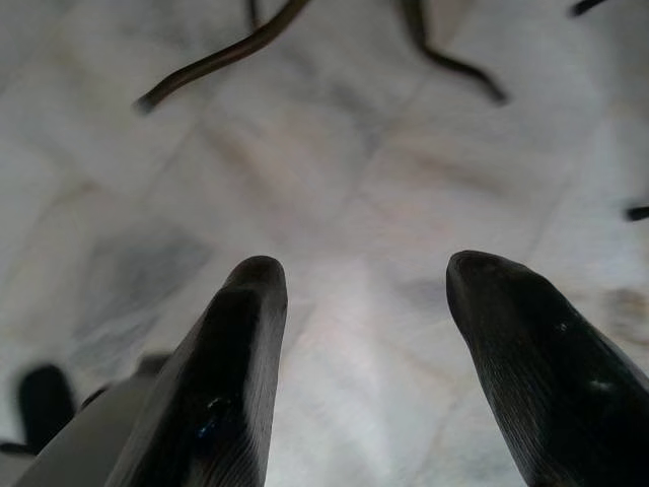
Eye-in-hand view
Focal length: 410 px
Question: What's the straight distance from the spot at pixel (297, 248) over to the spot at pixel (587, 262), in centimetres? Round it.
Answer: 56 centimetres

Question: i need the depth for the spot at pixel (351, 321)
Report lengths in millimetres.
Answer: 661 millimetres

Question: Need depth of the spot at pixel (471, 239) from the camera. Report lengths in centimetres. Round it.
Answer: 75 centimetres

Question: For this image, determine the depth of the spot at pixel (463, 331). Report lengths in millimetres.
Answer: 94 millimetres

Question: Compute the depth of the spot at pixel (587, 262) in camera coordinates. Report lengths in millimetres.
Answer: 776 millimetres

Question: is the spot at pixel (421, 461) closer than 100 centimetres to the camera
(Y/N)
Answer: Y

